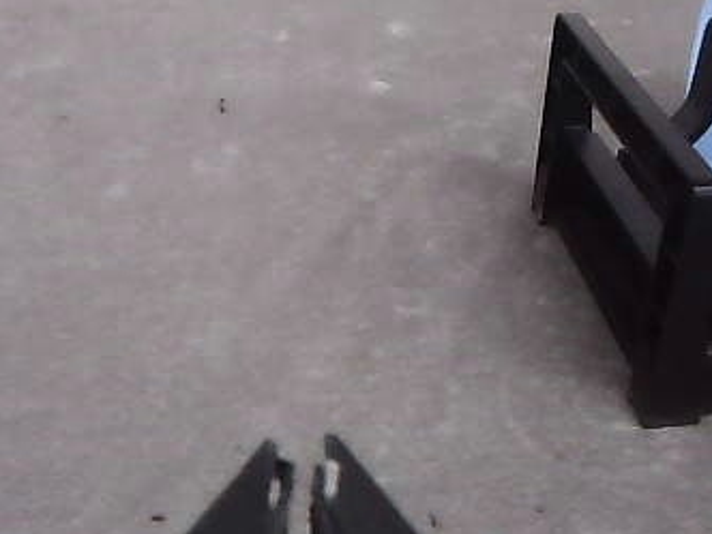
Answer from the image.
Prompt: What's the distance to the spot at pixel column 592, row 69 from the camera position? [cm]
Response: Approx. 31 centimetres

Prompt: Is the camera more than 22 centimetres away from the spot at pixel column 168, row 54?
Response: Yes

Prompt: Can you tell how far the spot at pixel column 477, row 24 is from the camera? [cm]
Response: Approx. 54 centimetres

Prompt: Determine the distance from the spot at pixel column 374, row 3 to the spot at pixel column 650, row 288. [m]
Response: Approx. 0.34 metres

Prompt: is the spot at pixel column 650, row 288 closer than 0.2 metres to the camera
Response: No

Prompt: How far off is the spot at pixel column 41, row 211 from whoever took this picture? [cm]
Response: Approx. 39 centimetres

